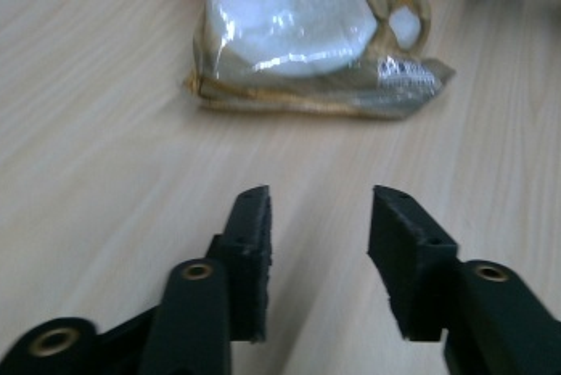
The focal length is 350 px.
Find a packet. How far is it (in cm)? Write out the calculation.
Pixel: (296, 55)
Endpoints: (195, 59), (417, 59)
Apparent size = 417 − 195 = 222 px
Physical size ≈ 11.6 cm
Distance = focal length × physical size ÷ apparent size = 350 × 11.6 ÷ 222 = 18.3 cm
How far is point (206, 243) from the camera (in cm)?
14.2
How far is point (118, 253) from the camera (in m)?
0.135
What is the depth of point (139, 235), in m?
0.140
